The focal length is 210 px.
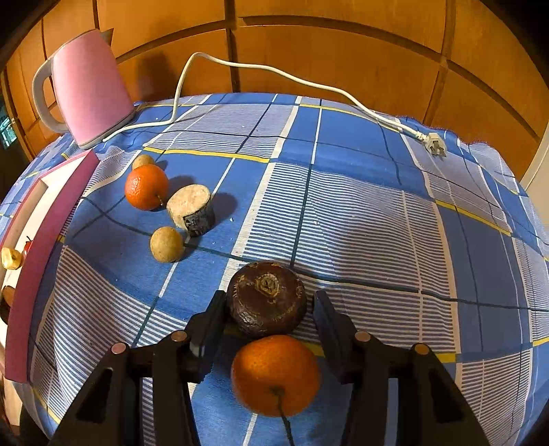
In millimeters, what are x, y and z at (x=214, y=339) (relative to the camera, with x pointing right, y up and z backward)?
(-24, -43, -82)

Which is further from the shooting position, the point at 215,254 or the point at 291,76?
the point at 291,76

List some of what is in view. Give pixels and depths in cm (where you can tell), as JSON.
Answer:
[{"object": "pink kettle", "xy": [89, 86]}, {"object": "mandarin", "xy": [276, 374], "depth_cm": 6.9}, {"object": "cut pale stump", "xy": [191, 209], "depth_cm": 13.1}]

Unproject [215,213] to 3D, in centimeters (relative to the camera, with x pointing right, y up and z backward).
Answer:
(-4.3, 2.0, -16.0)

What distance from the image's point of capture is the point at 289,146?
0.690 feet

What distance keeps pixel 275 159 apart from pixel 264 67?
7.57 inches

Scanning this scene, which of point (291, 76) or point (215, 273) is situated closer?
point (215, 273)

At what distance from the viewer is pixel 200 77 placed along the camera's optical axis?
1.055ft

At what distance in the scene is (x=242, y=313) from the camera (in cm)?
9.7

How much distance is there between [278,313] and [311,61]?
0.389m

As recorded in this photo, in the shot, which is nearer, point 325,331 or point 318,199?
point 325,331

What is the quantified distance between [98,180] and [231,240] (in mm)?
175

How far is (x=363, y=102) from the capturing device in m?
0.299

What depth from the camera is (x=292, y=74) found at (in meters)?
0.293

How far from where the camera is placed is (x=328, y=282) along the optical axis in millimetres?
127

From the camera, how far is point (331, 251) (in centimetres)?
13.9

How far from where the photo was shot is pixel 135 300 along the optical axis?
117mm

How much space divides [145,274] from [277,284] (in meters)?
0.094
